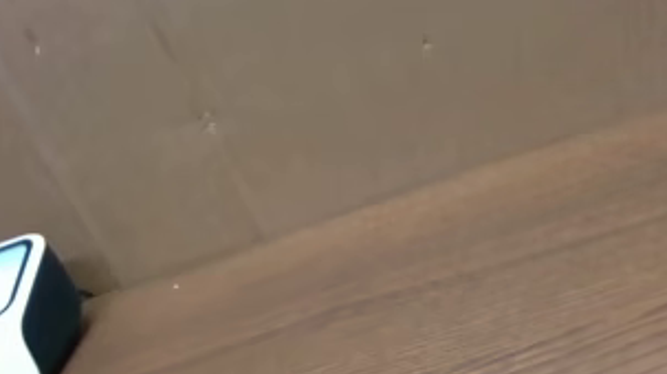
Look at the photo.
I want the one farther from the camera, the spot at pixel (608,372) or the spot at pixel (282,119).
the spot at pixel (282,119)
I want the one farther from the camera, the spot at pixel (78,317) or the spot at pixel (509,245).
the spot at pixel (78,317)
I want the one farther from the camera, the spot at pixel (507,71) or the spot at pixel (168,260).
the spot at pixel (168,260)
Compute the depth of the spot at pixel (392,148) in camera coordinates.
24.2in
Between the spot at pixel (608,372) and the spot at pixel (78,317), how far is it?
18.1in
